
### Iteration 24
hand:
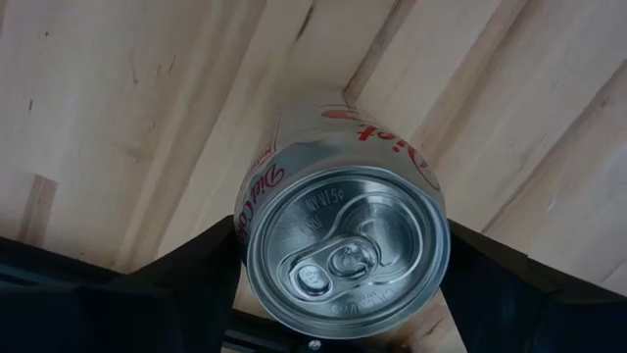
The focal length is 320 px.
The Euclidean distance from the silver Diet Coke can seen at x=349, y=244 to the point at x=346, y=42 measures 131 millimeters.
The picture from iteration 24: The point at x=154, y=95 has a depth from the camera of 175 millimeters.

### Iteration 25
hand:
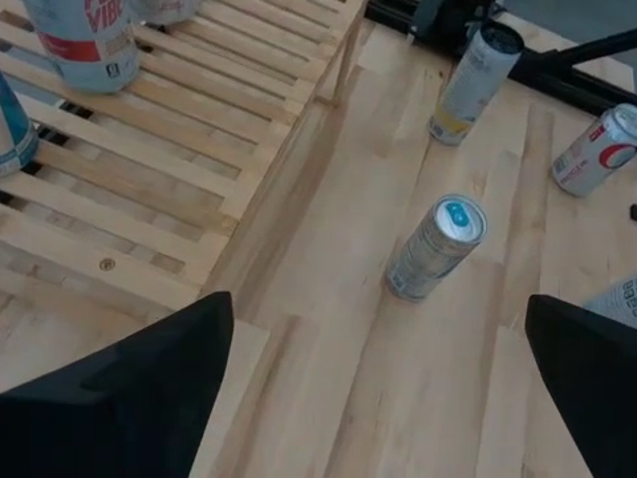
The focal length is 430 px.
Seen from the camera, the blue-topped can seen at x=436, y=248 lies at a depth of 374 millimeters.
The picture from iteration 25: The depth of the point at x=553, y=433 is 424 millimeters.
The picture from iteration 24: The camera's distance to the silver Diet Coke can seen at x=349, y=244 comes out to 81 millimeters.
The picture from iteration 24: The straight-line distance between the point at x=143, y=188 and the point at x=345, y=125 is 156 millimeters.
